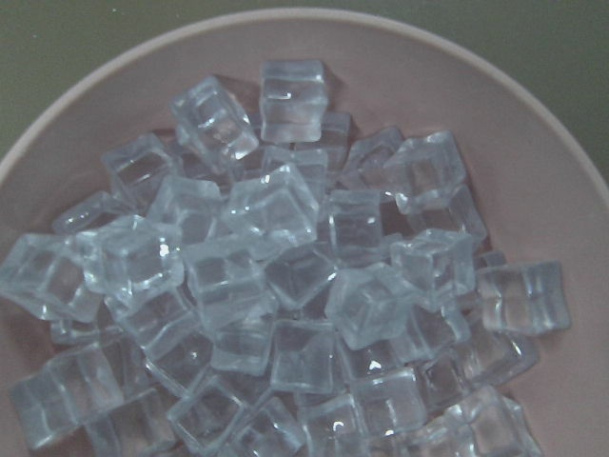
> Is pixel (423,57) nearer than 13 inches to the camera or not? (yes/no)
yes
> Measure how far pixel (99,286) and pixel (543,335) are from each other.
6 inches
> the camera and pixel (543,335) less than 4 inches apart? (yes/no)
no
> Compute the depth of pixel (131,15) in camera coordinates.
9 inches
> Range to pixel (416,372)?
7 inches
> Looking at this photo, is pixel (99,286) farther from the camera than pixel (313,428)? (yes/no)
no
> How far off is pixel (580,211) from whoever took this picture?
6 inches
